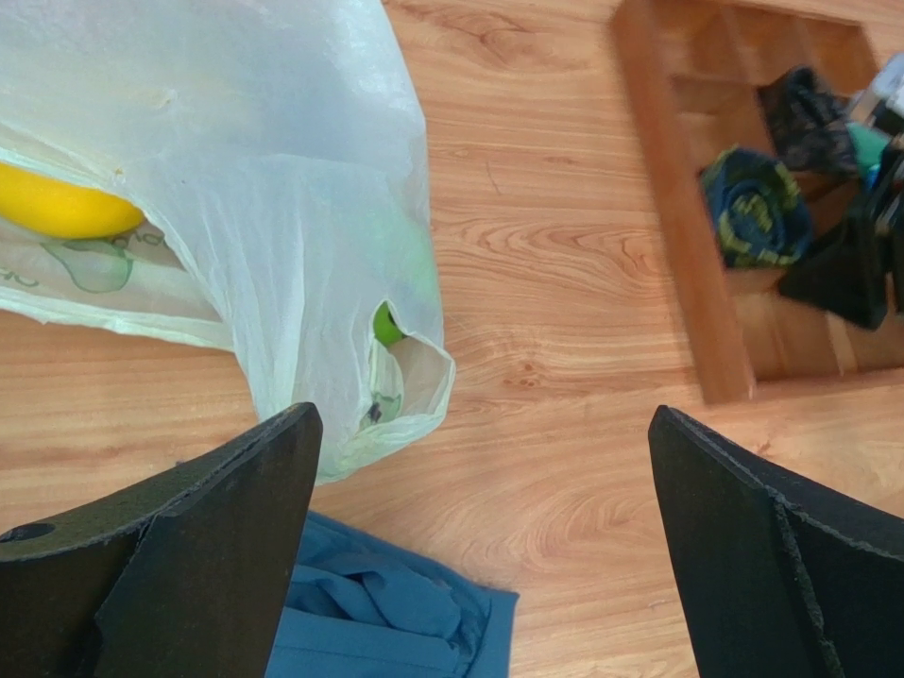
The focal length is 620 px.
> Would a 40 cm advance of the TCP along its approach vector fall short of the yellow fruit?
No
> Is the yellow fruit sitting left or right of the fingertips? Reply in plain English.
Left.
